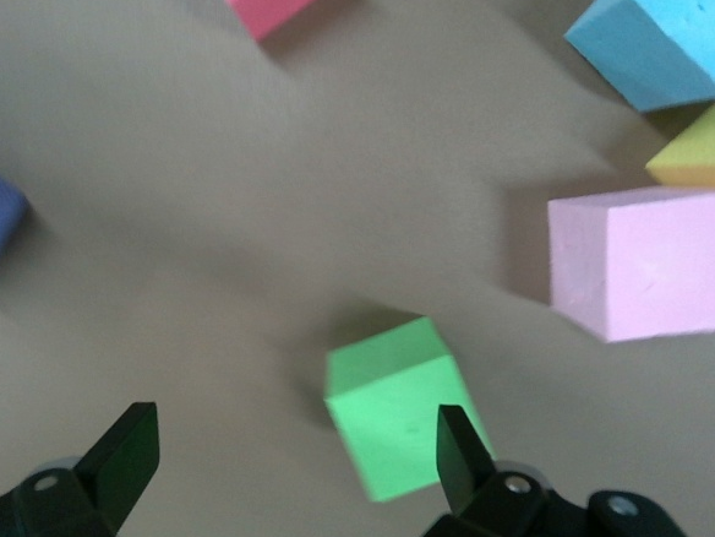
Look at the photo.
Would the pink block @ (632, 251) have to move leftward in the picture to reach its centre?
yes
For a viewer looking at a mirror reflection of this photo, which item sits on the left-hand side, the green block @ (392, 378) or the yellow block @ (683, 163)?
the yellow block
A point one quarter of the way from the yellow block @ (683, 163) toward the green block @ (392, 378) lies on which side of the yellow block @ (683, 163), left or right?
left
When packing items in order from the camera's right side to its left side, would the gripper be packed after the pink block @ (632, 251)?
yes
